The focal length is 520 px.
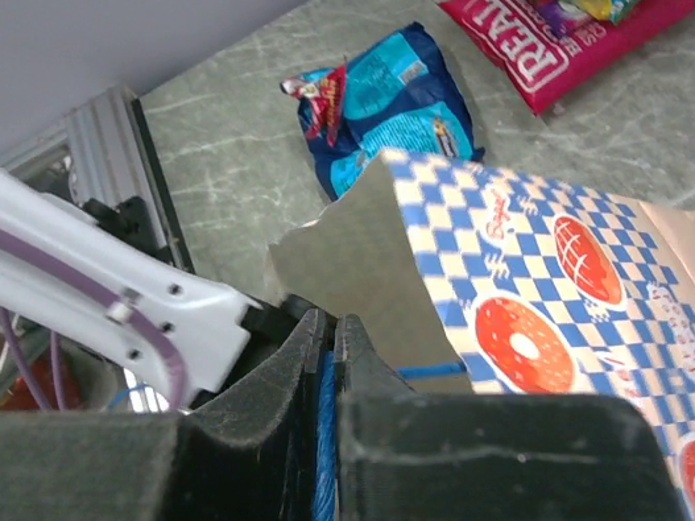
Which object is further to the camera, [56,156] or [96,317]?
[56,156]

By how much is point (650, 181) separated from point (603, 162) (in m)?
0.046

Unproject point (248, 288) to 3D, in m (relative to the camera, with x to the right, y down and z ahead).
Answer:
(-0.107, 0.030, 0.563)

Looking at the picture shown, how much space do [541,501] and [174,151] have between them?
68.6cm

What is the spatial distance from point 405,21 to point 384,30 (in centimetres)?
2.8

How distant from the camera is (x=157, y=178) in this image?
2.138ft

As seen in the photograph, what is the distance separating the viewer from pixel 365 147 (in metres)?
0.518

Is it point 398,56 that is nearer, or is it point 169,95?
point 398,56

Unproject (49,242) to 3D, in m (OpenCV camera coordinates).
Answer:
(-0.128, -0.008, 0.223)

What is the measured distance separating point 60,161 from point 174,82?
196mm

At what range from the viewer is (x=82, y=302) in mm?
232

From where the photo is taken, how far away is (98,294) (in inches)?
9.08

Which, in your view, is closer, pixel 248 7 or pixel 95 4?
pixel 95 4

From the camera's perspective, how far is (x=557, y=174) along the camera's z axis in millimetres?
515

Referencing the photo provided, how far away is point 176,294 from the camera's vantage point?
23.9 centimetres

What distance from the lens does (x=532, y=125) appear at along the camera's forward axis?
0.540 metres

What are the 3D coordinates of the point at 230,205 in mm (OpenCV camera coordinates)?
(-137, -65, 607)

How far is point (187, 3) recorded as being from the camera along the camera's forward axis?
659mm

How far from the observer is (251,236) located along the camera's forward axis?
585 mm

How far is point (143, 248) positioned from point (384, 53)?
0.354m

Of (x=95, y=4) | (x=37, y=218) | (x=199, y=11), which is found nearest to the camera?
(x=37, y=218)

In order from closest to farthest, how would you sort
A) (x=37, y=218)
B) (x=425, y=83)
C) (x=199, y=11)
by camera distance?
(x=37, y=218) < (x=425, y=83) < (x=199, y=11)

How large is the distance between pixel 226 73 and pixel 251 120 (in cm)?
9.3
